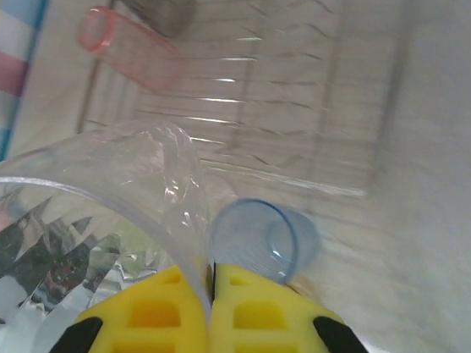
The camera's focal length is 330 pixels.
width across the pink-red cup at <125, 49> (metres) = 0.07
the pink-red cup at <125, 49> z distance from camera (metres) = 0.45
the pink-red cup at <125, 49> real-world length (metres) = 0.17
